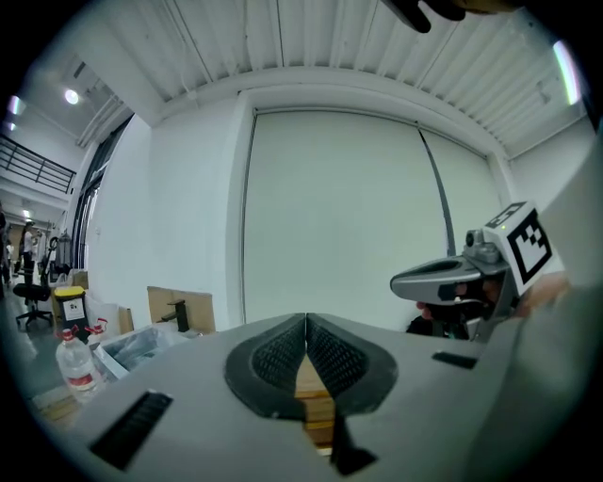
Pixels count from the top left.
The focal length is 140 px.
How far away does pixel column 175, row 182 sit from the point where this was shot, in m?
Estimated at 0.799 m.

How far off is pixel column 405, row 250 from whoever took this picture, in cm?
Pixel column 405, row 250 sits about 87.8 cm away.

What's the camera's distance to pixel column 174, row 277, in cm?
It's roughly 69.6 cm from the lens.

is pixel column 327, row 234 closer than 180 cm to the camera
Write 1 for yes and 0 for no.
1

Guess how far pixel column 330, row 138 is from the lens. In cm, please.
100.9 cm or so.

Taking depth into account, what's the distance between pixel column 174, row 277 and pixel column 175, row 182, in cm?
Just about 68.0 cm.

